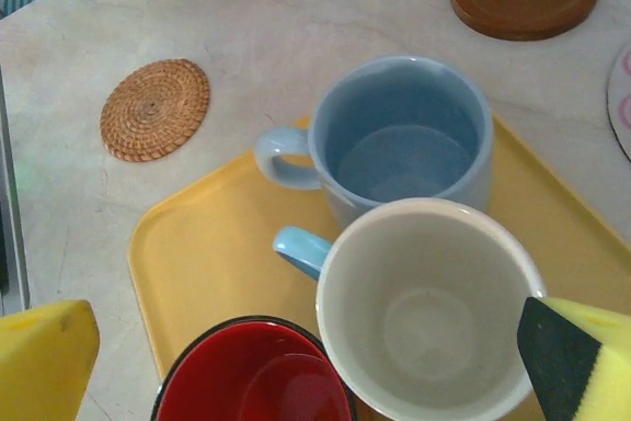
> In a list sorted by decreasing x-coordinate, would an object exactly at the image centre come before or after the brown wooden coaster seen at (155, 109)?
Before
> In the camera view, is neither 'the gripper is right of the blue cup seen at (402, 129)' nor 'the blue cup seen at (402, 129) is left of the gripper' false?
No
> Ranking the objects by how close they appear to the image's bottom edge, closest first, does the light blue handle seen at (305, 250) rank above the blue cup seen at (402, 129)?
Yes
